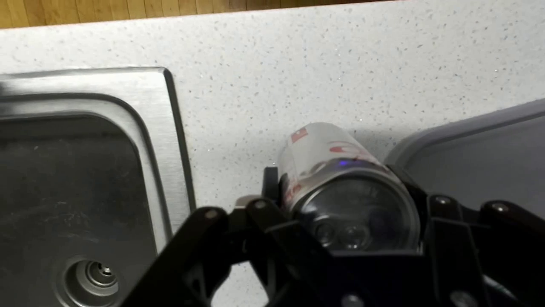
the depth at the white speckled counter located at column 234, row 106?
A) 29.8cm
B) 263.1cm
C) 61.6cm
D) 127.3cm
A
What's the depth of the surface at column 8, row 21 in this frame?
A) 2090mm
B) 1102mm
B
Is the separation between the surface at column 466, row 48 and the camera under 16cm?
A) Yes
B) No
B
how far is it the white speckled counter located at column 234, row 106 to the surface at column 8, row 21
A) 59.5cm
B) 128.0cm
B
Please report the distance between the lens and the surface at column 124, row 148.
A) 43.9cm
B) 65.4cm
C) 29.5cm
A
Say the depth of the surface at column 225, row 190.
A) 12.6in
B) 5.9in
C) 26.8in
A
